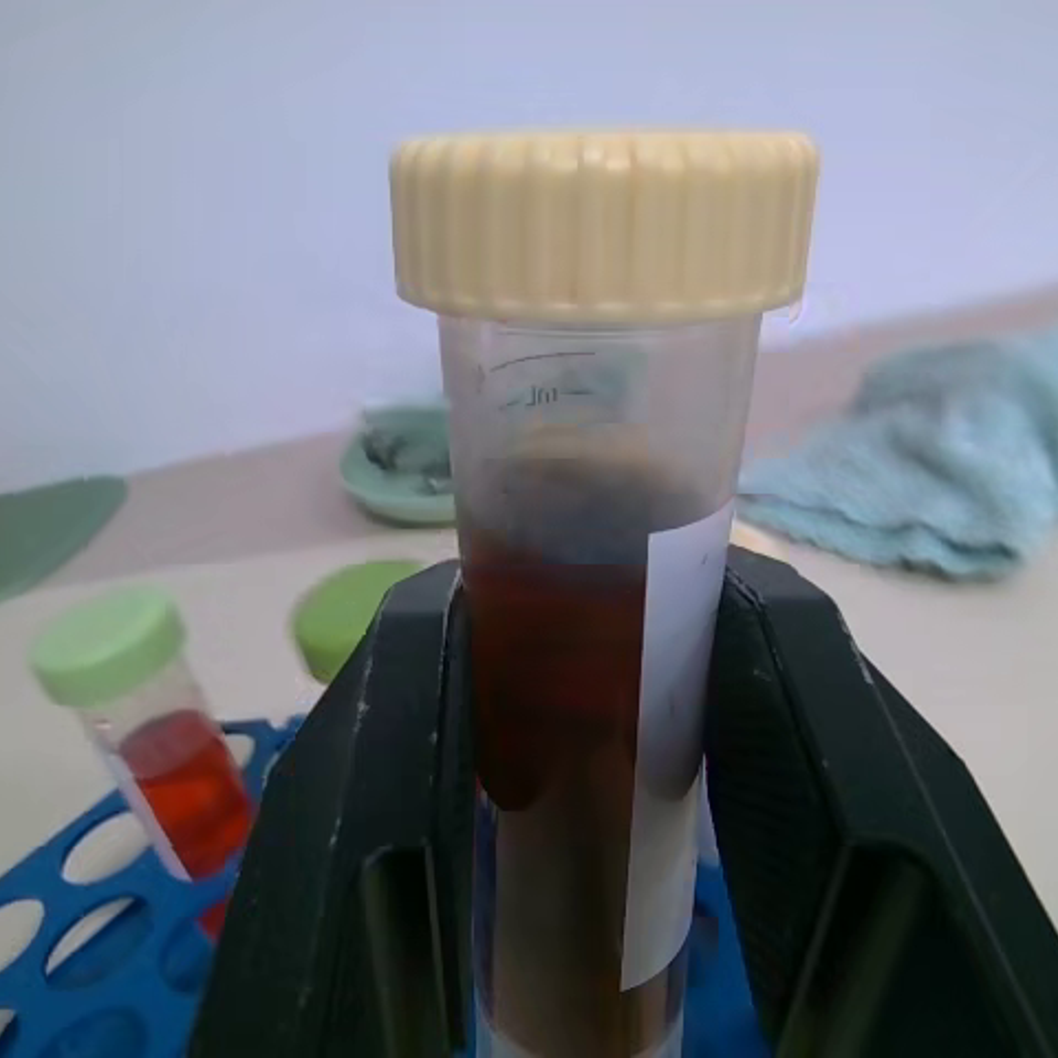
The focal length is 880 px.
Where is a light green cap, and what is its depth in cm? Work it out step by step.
Position in the image: (122, 638)
Endpoints: (36, 676), (179, 619)
Span in the image = √((179 - 36)² + (676 - 619)²) = 154 px
Real span ≈ 3.4 cm
Depth = focal length × real span / span in the image = 880 × 3.4 / 154 = 19.4 cm
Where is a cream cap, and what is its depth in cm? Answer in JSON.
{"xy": [662, 225], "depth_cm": 6.0}
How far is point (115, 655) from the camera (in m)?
0.196
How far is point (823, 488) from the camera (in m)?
0.404
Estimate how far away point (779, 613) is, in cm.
7.5
